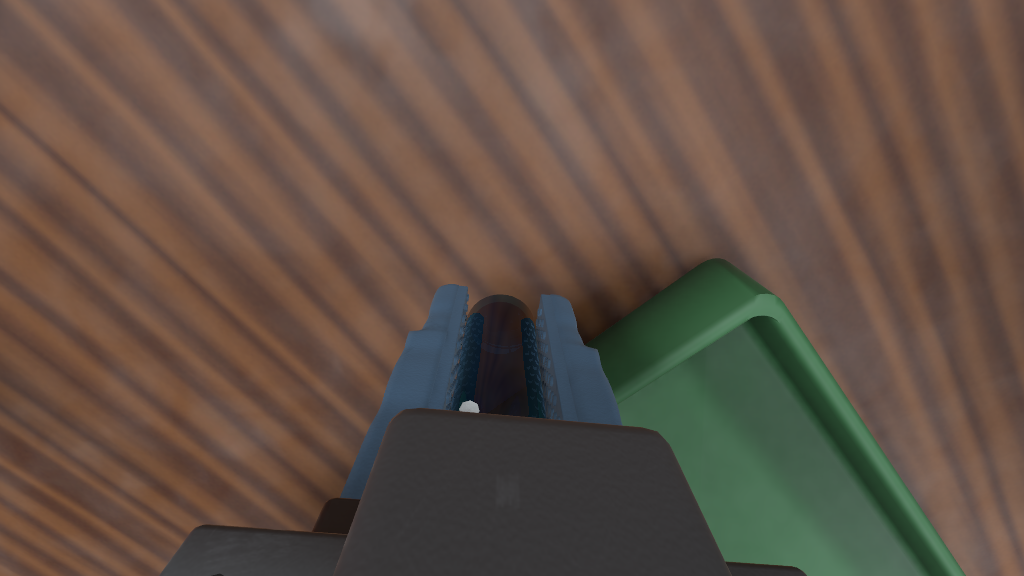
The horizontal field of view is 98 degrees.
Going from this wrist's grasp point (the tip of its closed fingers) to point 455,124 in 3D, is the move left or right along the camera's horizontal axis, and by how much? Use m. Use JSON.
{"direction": "left", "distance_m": 0.020}

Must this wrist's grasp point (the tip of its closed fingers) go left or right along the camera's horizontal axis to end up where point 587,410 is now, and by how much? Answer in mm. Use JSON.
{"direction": "right", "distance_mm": 21}

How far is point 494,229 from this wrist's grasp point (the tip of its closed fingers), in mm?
53

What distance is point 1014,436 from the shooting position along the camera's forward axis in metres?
0.26

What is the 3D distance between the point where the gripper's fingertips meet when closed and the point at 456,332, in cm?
4.0

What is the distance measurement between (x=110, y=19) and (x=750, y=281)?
0.892 ft

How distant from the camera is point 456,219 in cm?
20.6

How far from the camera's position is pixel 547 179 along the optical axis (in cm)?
19.9

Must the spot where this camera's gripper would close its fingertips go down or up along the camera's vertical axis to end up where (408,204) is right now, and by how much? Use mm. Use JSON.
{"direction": "up", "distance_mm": 46}

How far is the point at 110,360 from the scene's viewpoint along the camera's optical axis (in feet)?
0.76

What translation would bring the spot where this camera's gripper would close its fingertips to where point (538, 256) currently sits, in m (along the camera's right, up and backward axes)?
(0.016, 0.023, -0.044)

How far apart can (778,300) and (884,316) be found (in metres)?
0.10

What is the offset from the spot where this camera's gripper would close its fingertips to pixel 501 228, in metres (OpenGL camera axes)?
(-0.001, 0.036, -0.039)

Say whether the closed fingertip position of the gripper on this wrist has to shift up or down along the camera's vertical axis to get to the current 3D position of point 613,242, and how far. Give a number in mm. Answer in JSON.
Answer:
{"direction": "up", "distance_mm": 30}

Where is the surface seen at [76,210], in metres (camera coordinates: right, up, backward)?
(-0.197, 0.035, -0.202)

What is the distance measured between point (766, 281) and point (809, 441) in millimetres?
102

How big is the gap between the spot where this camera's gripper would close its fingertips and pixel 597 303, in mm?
71

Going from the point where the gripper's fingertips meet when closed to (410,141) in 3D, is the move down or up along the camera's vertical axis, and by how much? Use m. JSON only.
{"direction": "up", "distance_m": 0.071}

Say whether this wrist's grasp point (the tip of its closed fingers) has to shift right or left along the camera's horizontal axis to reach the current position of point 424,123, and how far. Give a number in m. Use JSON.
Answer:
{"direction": "left", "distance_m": 0.033}

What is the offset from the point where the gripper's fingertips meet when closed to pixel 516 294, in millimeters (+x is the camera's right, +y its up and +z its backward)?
(6, 5, -52)
